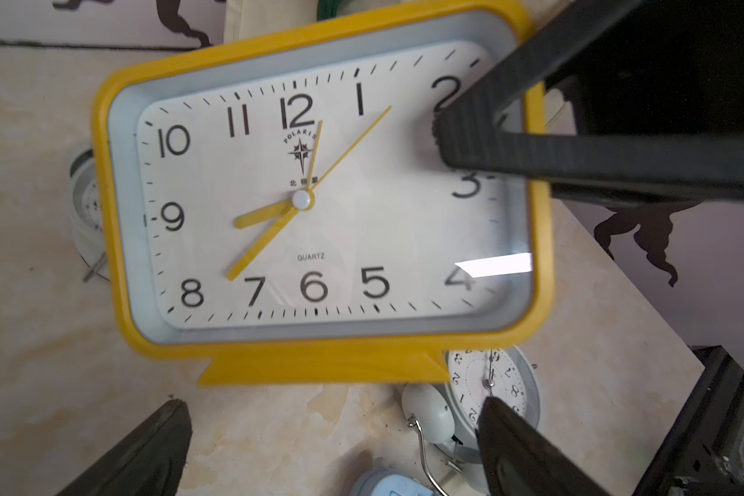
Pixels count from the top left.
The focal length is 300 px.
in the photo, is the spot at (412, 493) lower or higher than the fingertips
The spot at (412, 493) is lower in the photo.
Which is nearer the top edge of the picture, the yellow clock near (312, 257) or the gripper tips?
The yellow clock near (312, 257) is closer to the top edge than the gripper tips.
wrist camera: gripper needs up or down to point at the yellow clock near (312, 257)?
Shift up.
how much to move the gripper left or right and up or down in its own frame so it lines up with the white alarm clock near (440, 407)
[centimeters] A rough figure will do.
The gripper should go 9 cm to the right and 13 cm down.
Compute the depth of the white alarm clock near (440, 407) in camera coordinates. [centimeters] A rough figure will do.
It's 25 cm away.
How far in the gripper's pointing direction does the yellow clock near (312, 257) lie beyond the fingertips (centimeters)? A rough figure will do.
The yellow clock near (312, 257): 4 cm.
